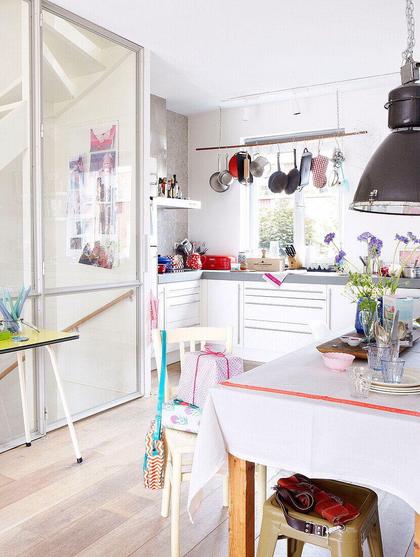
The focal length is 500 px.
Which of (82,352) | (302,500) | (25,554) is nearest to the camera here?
(302,500)

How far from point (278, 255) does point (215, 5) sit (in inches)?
117

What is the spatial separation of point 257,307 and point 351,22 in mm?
2638

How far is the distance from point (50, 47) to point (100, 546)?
285cm

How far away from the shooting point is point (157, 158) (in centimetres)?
500

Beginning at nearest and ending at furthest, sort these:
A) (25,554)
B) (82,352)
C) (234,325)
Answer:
(25,554) → (82,352) → (234,325)

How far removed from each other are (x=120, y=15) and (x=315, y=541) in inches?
130

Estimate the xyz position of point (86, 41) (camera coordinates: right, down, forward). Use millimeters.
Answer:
(-852, -1636, 3488)

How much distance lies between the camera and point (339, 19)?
3.46 meters

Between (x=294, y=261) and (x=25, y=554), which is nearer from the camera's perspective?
(x=25, y=554)

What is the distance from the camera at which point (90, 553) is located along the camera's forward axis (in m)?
1.97

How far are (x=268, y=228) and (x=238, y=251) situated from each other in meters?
0.44

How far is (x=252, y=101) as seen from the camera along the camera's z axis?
17.9 feet

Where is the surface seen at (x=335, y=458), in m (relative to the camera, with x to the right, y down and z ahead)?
(0.36, 0.51, 1.44)

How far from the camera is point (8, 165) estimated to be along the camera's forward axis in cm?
295

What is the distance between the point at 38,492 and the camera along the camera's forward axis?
2.48 meters

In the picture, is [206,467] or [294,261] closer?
[206,467]

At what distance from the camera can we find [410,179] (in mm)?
1724

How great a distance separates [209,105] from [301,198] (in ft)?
4.76

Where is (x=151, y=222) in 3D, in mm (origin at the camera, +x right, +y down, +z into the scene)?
(-526, -504, 4504)

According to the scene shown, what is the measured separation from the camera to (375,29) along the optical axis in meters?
3.62

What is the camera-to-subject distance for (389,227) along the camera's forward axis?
4.95m

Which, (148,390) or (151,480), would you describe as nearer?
(151,480)
